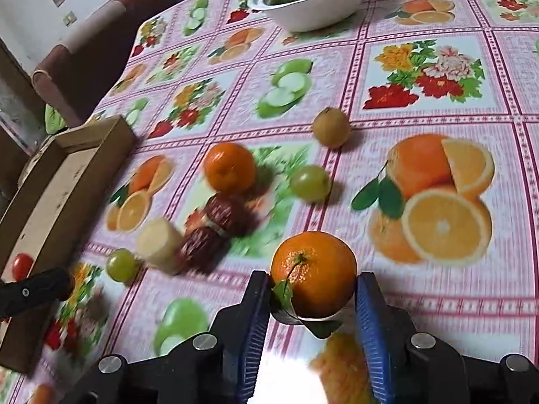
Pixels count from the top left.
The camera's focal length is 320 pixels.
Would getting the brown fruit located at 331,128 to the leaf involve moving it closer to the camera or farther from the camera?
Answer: Closer
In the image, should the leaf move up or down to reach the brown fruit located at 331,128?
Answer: Up
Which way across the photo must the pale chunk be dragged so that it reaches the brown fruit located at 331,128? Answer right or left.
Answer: Right
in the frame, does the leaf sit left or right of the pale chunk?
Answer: Right
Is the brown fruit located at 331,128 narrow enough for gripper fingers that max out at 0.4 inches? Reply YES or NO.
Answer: NO
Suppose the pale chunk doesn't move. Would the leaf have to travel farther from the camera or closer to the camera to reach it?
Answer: Farther
